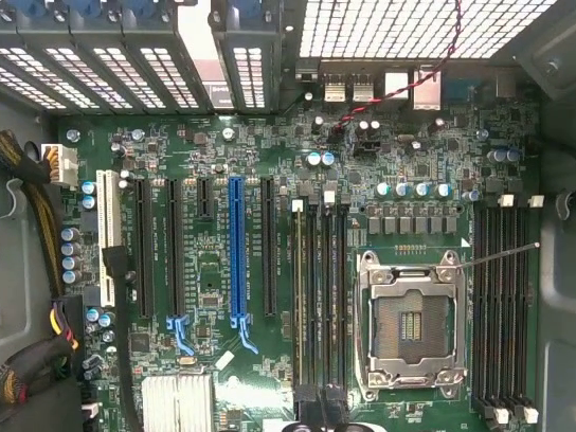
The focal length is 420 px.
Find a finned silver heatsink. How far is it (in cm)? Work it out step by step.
Location: (179, 408)
Endpoints: (143, 410), (214, 405)
Apparent size = √((214 - 143)² + (410 - 405)²) = 71 px
Actual size ≈ 4.6 cm
Distance from the camera = focal length · actual size / apparent size = 420 · 4.6 / 71 = 27.2 cm
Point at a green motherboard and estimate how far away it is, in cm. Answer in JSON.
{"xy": [211, 255], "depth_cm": 27.9}
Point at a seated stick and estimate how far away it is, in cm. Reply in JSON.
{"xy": [299, 298], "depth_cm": 28.1}
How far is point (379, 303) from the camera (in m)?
0.282
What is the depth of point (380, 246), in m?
0.283
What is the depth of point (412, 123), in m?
0.279
